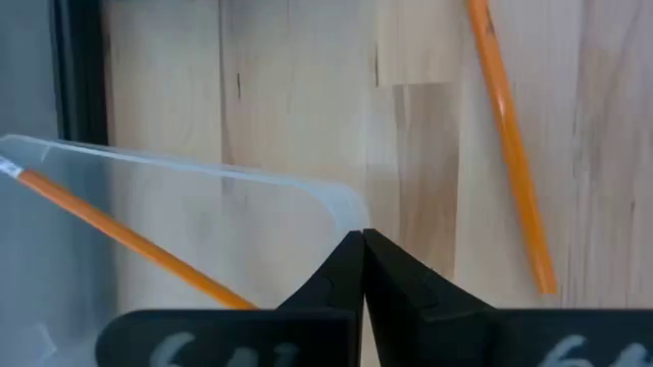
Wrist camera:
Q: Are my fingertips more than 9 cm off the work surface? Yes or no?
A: no
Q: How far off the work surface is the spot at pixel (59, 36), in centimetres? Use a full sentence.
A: Relative to the work surface, the height of the spot at pixel (59, 36) is 1.6 cm.
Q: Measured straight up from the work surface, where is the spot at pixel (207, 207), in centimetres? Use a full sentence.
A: Relative to the work surface, the height of the spot at pixel (207, 207) is 0.0 cm.
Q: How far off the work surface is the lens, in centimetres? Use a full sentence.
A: The camera is 16.0 cm above the work surface.
